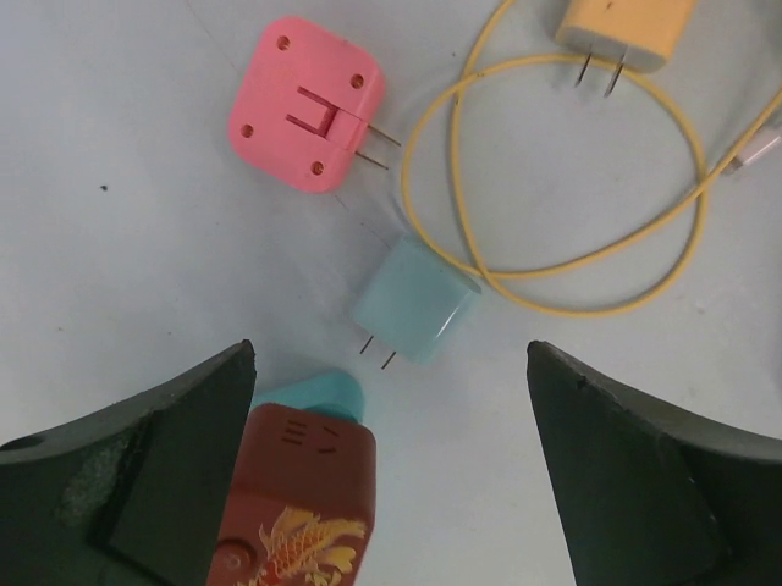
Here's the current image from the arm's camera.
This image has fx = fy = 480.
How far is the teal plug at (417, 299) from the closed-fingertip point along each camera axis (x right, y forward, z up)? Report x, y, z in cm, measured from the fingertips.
[1.1, 5.6, 1.6]
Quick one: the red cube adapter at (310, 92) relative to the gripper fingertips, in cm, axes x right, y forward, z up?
[-3.4, 5.4, 10.5]
